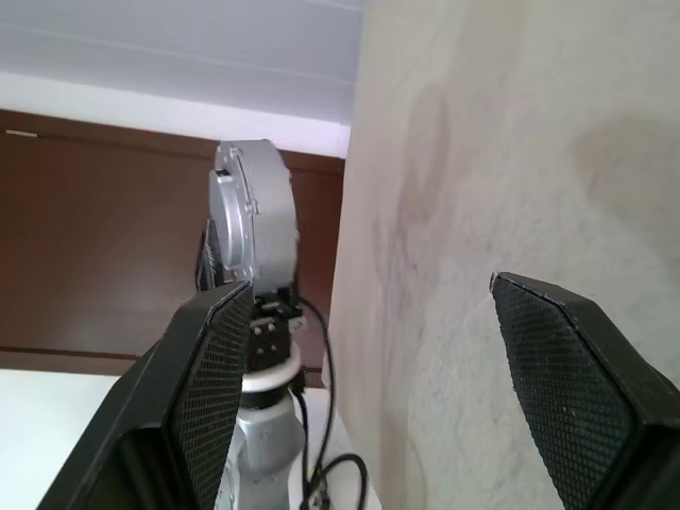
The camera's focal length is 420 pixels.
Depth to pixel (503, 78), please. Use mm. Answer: About 212 mm
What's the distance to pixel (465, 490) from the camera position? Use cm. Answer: About 21.2 cm
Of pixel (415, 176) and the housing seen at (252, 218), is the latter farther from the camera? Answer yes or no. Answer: No
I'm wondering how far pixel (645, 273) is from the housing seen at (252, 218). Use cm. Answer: About 16.2 cm
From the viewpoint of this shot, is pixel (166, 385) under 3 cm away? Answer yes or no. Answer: No
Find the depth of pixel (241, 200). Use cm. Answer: About 21.7 cm
